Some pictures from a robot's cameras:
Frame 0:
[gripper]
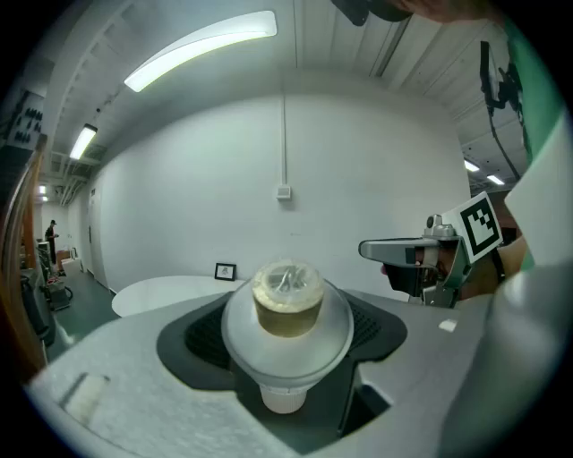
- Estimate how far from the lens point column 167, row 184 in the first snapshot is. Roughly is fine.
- About 98cm.
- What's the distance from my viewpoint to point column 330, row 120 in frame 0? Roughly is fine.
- About 83cm.
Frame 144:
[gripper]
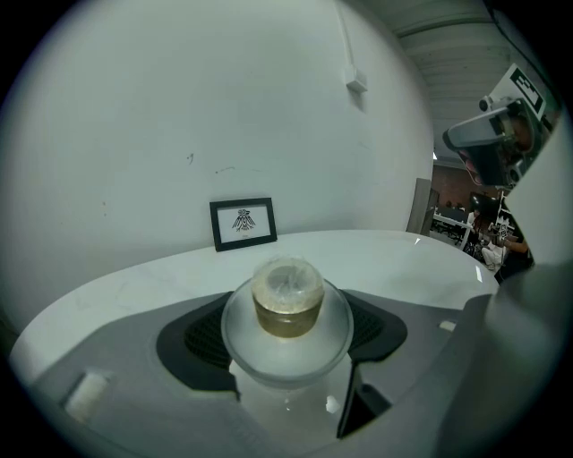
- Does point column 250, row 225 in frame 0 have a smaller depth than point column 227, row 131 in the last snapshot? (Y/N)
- N.
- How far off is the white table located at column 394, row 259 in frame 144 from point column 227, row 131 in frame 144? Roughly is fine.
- About 52cm.
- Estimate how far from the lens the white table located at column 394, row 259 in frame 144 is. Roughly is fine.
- About 29cm.
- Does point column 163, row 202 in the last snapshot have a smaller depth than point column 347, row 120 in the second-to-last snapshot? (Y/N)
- Y.
